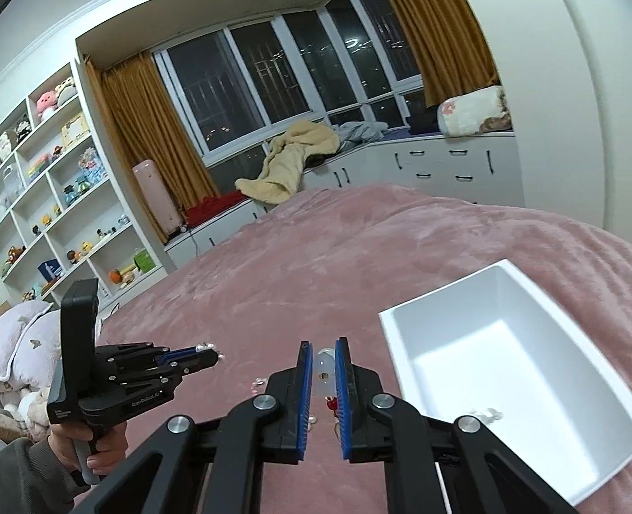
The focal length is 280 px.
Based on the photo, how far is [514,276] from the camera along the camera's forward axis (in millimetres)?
267

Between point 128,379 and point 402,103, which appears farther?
point 402,103

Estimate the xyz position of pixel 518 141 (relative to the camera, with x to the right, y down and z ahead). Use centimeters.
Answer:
(76.9, -46.4, 78.7)

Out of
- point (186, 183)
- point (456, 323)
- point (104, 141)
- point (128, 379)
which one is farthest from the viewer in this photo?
point (186, 183)

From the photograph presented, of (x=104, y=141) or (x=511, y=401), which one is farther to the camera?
(x=104, y=141)

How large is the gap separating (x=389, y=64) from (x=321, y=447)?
2.758 meters

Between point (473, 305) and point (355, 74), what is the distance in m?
2.992

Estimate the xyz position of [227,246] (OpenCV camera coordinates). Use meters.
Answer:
(-0.404, -0.051, 1.232)

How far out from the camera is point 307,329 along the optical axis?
497mm

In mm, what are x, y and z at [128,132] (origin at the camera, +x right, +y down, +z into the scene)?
(-1487, -1016, 1669)

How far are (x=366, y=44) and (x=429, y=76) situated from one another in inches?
34.97

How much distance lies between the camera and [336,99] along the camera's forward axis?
2.605 meters

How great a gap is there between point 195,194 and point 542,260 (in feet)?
7.121

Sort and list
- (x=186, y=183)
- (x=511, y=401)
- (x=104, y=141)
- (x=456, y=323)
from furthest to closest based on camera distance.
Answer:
(x=186, y=183) → (x=104, y=141) → (x=456, y=323) → (x=511, y=401)

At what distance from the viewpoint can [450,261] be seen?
484 millimetres

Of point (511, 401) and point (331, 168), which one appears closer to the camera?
point (511, 401)

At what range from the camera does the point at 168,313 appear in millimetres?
877

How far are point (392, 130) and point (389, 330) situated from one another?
8.021 feet

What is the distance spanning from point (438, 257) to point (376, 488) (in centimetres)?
43.1

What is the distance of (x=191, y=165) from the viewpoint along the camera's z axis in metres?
1.973

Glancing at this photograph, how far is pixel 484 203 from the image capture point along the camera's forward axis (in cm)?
144.2

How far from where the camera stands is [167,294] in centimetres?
105.7

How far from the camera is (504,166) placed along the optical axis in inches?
46.39
